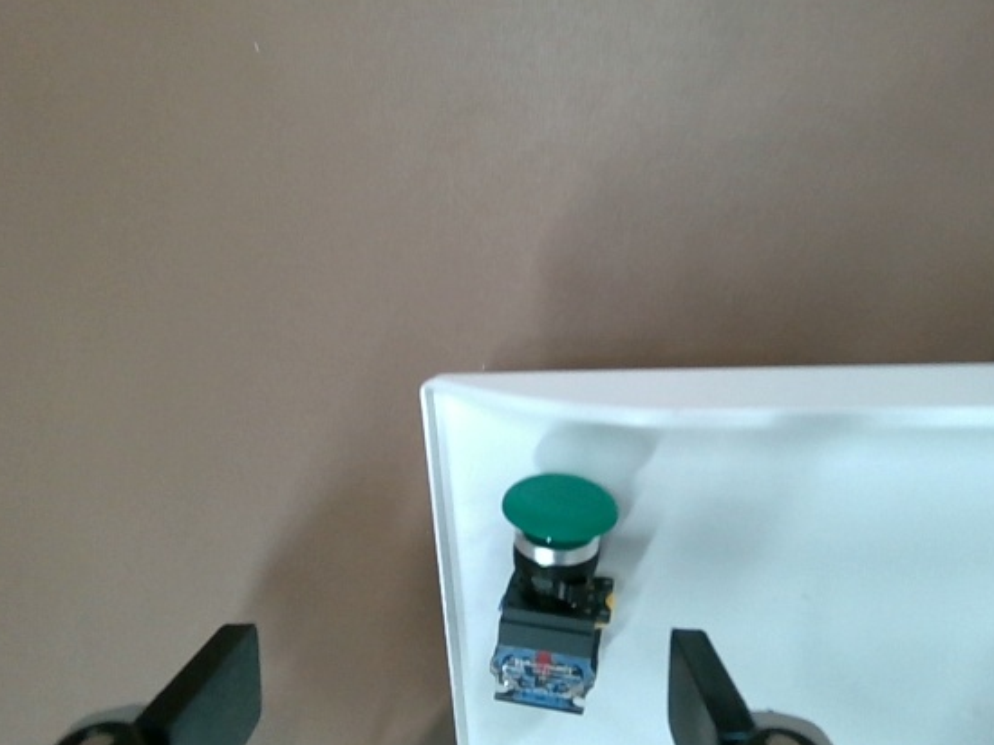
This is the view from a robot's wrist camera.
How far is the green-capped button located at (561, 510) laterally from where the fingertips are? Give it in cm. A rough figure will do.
right: 3
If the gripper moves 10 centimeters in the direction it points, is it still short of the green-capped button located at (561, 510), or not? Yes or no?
no
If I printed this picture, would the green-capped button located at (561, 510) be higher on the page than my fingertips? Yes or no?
yes
